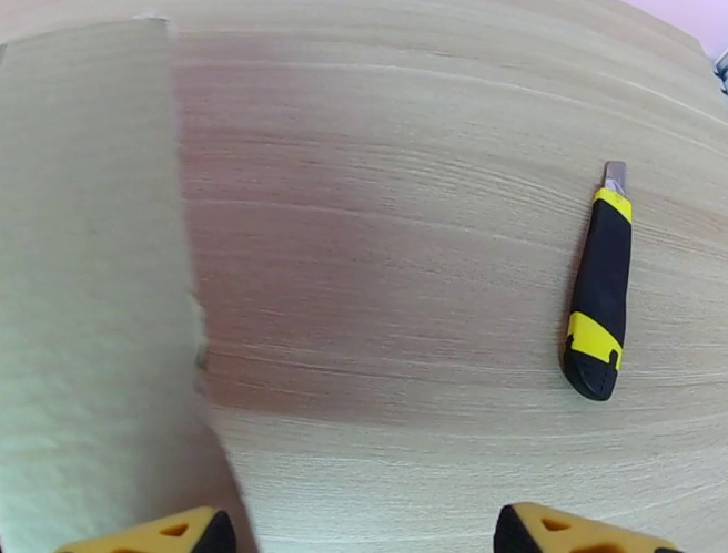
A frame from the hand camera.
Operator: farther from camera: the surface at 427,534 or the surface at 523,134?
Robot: the surface at 523,134
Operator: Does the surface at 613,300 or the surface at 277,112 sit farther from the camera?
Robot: the surface at 277,112
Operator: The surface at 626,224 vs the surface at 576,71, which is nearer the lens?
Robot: the surface at 626,224
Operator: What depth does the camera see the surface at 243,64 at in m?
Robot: around 0.306 m
